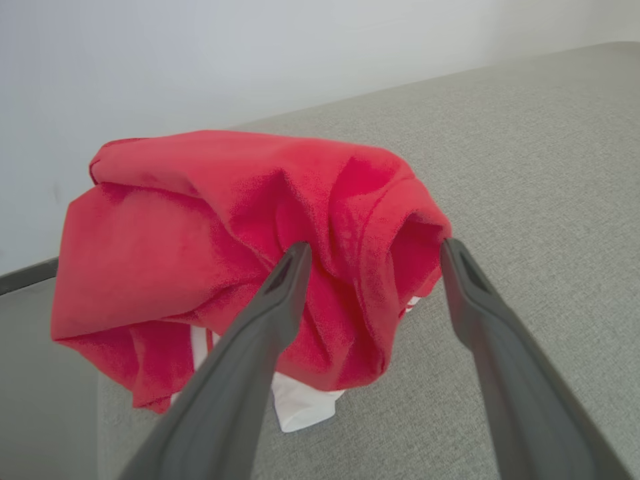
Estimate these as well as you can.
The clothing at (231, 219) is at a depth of 0.12 meters.
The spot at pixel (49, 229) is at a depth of 0.73 meters.
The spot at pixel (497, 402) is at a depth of 0.06 meters.
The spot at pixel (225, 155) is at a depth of 0.14 meters.
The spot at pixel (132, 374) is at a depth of 0.17 meters.
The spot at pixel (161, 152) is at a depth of 0.16 meters.
